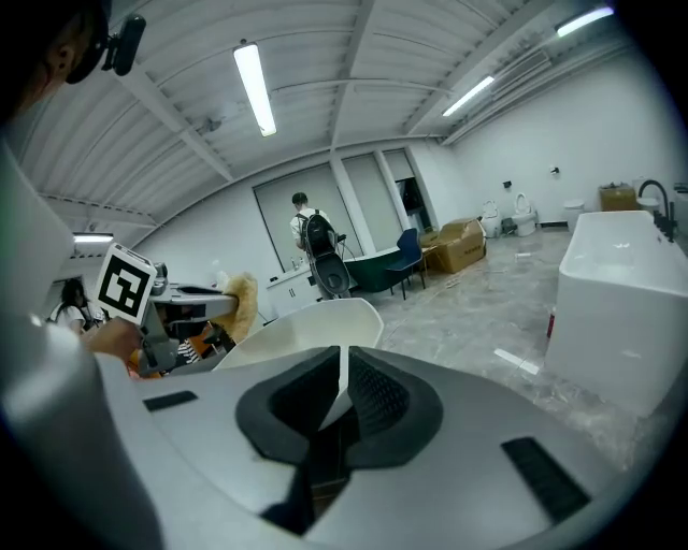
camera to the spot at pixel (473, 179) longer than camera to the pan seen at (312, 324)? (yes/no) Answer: yes
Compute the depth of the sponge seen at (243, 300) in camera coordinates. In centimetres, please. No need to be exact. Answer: 23 cm
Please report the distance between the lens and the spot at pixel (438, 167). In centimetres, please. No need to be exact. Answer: 315 cm
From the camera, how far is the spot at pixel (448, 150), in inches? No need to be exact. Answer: 124 in
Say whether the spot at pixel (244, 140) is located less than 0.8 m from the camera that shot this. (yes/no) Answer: no
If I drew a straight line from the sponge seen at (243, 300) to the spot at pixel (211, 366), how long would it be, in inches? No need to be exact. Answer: 19 in
